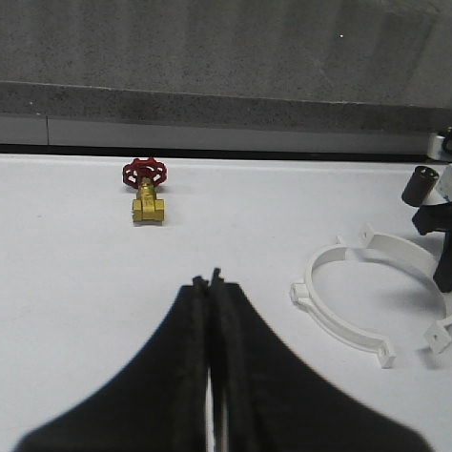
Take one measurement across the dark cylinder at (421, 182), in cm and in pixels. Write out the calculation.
Actual span ~ 5.1 cm
Edge pixels: (410, 204), (429, 168)
Apparent span = sqrt((429 - 410)**2 + (204 - 168)**2) = 41 px
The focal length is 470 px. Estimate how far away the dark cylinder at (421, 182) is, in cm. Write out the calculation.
Distance from the camera = focal length * actual span / apparent span = 470 * 5.1 / 41 = 58.5 cm
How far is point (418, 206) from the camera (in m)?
0.609
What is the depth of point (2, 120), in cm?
55.9
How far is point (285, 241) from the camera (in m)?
0.528
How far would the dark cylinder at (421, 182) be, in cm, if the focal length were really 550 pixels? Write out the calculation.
Distance from the camera = focal length * actual span / apparent span = 550 * 5.1 / 41 = 68.4 cm
